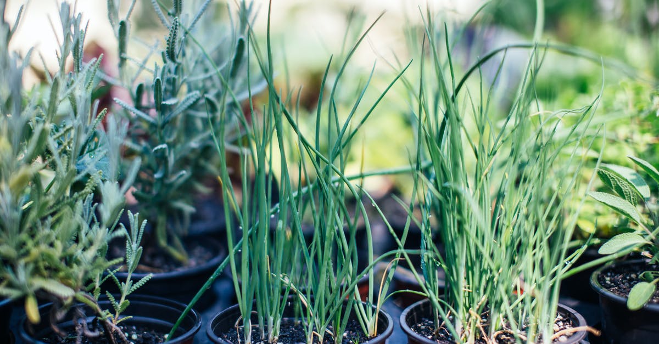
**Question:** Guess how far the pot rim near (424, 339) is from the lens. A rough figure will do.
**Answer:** Maybe 350mm.

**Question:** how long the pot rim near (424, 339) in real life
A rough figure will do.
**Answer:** I'd say 102mm.

